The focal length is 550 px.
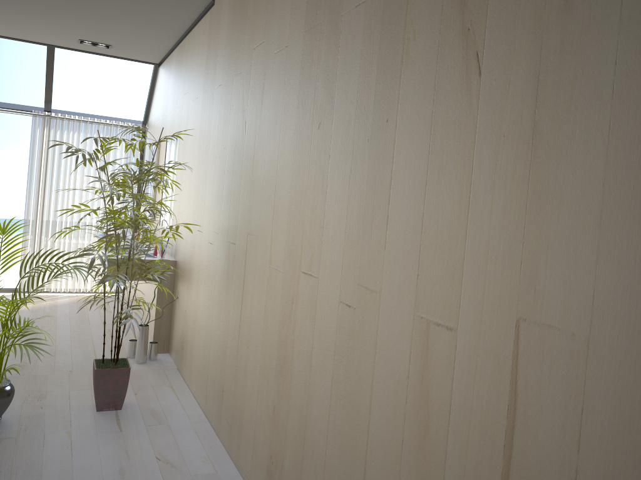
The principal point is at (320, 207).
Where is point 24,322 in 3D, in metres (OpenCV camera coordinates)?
(-1.61, 0.63, 3.01)

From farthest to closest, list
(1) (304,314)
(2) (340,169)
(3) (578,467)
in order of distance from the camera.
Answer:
(1) (304,314)
(2) (340,169)
(3) (578,467)

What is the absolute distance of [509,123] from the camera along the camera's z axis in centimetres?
125

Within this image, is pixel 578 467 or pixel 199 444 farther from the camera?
pixel 199 444

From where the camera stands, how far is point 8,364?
399 cm

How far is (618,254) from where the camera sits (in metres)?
0.98

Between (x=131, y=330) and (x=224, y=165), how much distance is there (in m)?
2.53

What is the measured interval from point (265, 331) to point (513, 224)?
160cm

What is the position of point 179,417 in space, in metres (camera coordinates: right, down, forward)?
(-0.84, 1.27, 3.33)

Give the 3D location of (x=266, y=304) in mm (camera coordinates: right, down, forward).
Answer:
(-252, 457, 2581)

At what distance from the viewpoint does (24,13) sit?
4.77 meters

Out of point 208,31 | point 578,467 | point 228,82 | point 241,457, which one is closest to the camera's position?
point 578,467

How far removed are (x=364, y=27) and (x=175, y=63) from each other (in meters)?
3.83

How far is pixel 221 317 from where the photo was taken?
3.25 meters

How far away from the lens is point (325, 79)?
85.5 inches

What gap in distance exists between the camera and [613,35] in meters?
1.02

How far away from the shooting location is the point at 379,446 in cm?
163

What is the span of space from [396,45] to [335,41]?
0.46 meters

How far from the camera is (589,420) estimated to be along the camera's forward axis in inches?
39.8

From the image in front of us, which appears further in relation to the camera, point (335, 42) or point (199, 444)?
point (199, 444)

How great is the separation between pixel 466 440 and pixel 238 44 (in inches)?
106

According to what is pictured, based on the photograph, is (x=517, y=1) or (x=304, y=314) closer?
(x=517, y=1)

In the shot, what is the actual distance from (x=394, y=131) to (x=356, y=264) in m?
0.46
